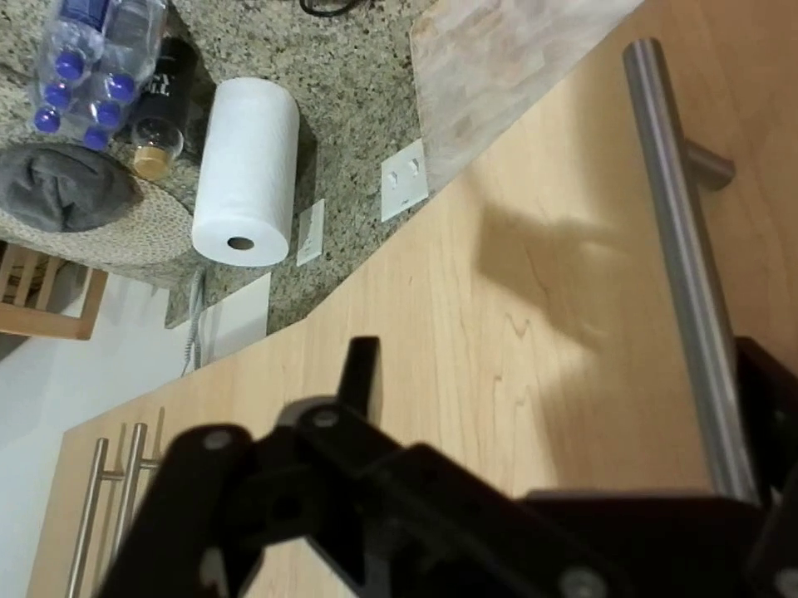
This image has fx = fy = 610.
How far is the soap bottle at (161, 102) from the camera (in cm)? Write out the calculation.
Real size ≈ 22.8 cm
Endpoints: (148, 179), (173, 37)
Size in the image = √((173 - 148)² + (179 - 37)²) = 144 px
Depth = focal length × real size / size in the image = 610 × 22.8 / 144 = 96.6 cm
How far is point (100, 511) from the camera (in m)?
0.630
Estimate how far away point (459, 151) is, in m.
0.819
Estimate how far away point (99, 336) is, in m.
1.778
